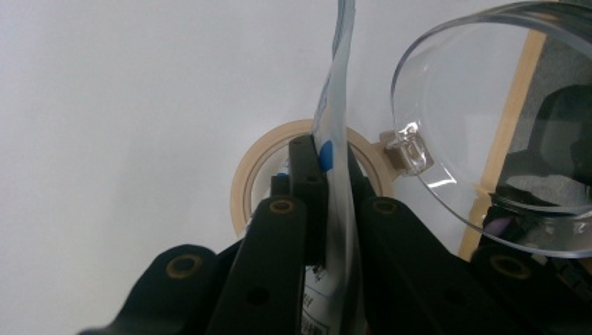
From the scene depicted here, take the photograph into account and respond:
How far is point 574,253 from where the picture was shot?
8.7cm

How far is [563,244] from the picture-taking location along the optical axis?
0.302 feet

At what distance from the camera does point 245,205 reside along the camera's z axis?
0.472 feet

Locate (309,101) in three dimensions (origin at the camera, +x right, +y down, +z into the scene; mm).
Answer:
(10, -53, 239)

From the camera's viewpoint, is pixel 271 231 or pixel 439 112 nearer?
pixel 271 231

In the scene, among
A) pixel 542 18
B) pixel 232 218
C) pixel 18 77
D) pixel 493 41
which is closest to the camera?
pixel 542 18

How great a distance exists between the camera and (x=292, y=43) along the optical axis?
0.237m

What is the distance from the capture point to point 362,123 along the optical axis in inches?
9.76

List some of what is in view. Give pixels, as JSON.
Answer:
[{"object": "clear plastic cup", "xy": [481, 117]}]

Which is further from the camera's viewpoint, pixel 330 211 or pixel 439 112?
pixel 439 112

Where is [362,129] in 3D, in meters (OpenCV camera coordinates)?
(0.054, -0.032, 0.248)

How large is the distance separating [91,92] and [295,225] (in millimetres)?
230

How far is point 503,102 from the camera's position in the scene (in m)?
0.254

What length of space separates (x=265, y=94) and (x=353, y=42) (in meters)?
0.084

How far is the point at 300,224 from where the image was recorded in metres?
0.072

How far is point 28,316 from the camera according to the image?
0.742ft

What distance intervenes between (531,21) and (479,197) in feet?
0.244

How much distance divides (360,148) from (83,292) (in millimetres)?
234
